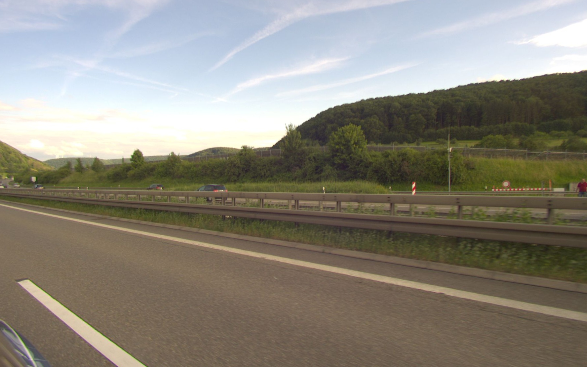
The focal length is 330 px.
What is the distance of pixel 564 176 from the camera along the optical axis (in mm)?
42541

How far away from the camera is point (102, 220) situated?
48.9ft

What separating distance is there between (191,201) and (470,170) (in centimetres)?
4257

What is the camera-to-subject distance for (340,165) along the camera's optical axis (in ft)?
172

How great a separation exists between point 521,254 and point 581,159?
5303cm

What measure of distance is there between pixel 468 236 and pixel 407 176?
41132 millimetres

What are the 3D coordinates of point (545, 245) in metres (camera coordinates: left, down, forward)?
(-4.00, 0.95, 5.34)

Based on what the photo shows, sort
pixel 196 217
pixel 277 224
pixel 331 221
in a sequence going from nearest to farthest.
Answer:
pixel 331 221, pixel 277 224, pixel 196 217

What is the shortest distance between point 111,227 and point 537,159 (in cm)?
5217

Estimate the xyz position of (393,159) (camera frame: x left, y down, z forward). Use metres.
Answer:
(-14.03, -3.24, 46.49)

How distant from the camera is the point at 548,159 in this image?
45310 millimetres

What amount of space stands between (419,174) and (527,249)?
137 feet

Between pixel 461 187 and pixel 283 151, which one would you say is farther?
pixel 283 151

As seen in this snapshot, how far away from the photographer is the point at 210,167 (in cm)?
6997

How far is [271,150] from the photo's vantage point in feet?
224

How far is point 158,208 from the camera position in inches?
501

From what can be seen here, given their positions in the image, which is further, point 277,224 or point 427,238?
point 277,224

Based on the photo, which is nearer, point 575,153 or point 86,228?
point 86,228

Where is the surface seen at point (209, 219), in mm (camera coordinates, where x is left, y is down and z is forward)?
(3101, 1287, 12089)

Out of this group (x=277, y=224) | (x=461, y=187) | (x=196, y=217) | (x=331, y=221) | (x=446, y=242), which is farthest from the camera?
(x=461, y=187)

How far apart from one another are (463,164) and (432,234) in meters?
40.7

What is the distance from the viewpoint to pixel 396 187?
45.9 m

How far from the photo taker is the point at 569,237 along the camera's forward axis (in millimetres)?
5003
